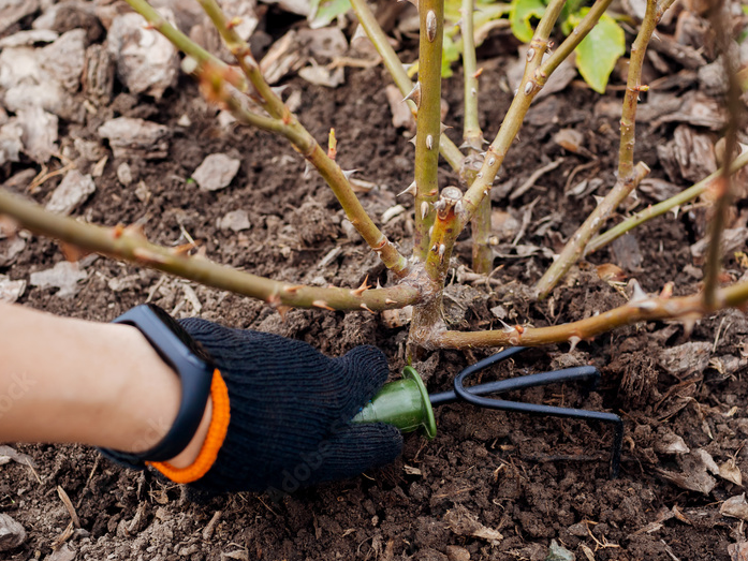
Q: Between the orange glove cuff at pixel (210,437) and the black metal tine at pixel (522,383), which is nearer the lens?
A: the orange glove cuff
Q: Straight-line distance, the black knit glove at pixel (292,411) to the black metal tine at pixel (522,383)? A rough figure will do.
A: 14 cm
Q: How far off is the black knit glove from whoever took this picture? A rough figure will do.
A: 46 cm
